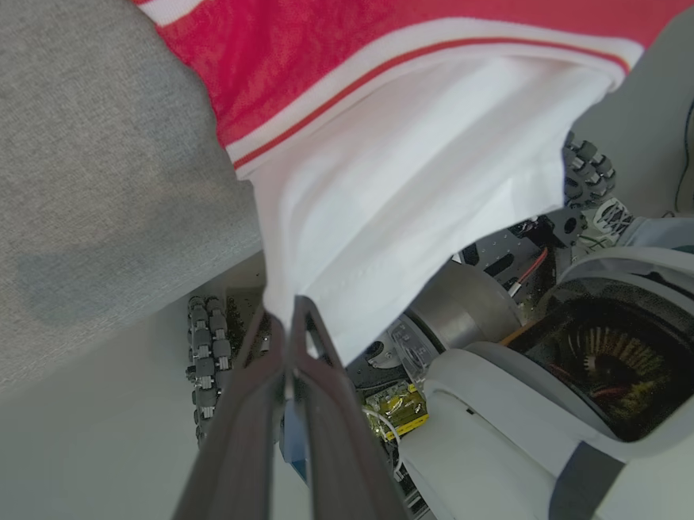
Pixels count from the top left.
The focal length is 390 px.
Query: Of the two, pixel (511, 249) and pixel (651, 264), which is closest to the camera?
[A] pixel (511, 249)
[B] pixel (651, 264)
Result: B
Query: Does the gap between the lens and pixel (30, 149) exceed 0.27 m?
[A] No
[B] Yes
Result: A
Query: From pixel (511, 249), how far is pixel (28, 101)?
[A] 1.169 m
[B] 2.228 m
[C] 0.614 m
Result: C
Query: Can you tell if pixel (202, 129) is closer to the camera than pixel (28, 101)?
[A] No
[B] Yes
Result: A
